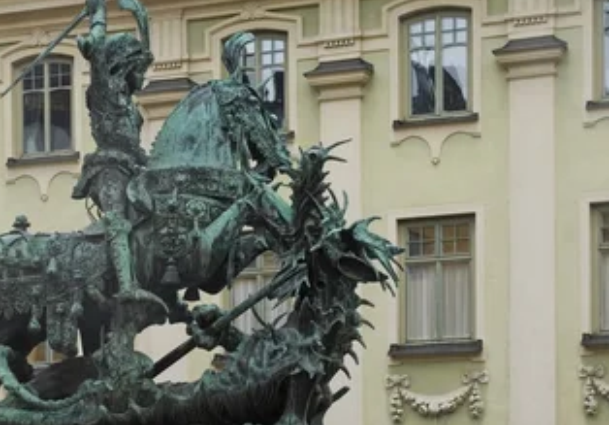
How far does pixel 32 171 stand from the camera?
137ft

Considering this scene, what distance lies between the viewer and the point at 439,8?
39130mm

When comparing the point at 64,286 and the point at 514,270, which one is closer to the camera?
the point at 64,286

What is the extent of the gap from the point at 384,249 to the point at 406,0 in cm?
1828

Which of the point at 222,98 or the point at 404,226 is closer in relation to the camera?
the point at 222,98

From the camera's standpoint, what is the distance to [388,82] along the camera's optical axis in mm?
39320

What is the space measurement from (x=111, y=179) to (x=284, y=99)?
60.8 ft

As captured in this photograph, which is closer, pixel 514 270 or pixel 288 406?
pixel 288 406

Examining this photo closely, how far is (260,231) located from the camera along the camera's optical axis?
71.2 ft

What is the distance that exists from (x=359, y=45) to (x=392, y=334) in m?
4.20

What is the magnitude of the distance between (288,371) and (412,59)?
62.1ft

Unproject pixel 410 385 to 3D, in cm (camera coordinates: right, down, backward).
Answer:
(144, 235, -3833)

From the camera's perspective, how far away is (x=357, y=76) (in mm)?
39404

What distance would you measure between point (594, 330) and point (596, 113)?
295cm

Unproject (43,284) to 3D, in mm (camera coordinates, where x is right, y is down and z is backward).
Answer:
(-2031, 559, -21819)

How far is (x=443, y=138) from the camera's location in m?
38.9

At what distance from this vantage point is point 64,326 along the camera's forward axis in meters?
21.7

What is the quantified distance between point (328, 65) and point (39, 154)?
16.2 ft

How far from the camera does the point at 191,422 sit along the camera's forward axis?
21.1 meters

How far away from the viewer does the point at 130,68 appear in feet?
72.8

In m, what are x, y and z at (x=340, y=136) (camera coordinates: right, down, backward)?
(0.50, -1.06, -39.47)
